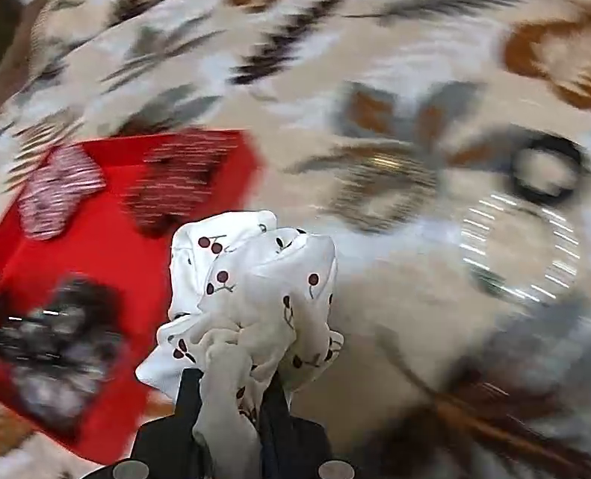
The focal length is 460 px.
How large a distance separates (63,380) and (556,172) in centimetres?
32.1

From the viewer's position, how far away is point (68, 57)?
0.612 meters

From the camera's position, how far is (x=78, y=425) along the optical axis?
23.6 cm

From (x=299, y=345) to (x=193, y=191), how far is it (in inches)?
6.91

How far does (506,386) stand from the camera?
0.623 feet

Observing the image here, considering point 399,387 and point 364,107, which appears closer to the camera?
point 399,387

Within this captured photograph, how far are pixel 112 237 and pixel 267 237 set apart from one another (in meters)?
0.235

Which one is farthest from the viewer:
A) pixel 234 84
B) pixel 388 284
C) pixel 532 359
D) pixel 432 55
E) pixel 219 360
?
pixel 234 84

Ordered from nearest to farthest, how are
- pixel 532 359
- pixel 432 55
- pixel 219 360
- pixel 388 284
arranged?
pixel 219 360 < pixel 532 359 < pixel 388 284 < pixel 432 55

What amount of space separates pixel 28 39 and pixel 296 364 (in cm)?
73.9

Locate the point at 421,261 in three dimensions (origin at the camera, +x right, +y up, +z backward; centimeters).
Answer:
(6.9, -1.1, -24.4)

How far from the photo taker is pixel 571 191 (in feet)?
0.763

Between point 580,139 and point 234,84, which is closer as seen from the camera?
point 580,139

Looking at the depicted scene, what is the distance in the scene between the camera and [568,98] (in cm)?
27.3

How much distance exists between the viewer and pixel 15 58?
24.69 inches

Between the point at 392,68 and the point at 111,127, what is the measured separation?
0.289 meters

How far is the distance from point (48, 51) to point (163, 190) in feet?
1.758

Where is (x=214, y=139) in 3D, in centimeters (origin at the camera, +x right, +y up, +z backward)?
(-5.5, 6.9, -30.6)

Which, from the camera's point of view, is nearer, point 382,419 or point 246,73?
point 382,419

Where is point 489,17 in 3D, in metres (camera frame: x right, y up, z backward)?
(0.180, 0.197, -0.351)

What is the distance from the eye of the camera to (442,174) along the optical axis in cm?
27.3

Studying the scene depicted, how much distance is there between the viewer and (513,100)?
0.288 meters

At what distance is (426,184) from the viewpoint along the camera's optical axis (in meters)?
0.272
